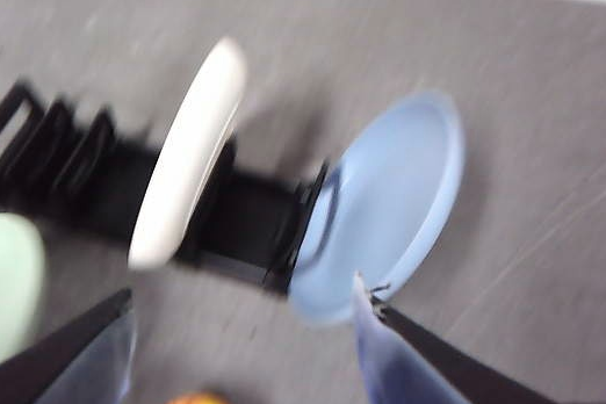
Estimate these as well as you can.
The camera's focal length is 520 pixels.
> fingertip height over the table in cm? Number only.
32.5
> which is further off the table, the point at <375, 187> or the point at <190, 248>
point at <375, 187>
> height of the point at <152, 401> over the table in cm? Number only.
0.0
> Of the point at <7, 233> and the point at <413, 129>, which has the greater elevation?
point at <413, 129>
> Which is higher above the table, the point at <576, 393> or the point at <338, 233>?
point at <338, 233>
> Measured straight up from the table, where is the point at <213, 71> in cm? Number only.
19.3
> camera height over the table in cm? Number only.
45.3
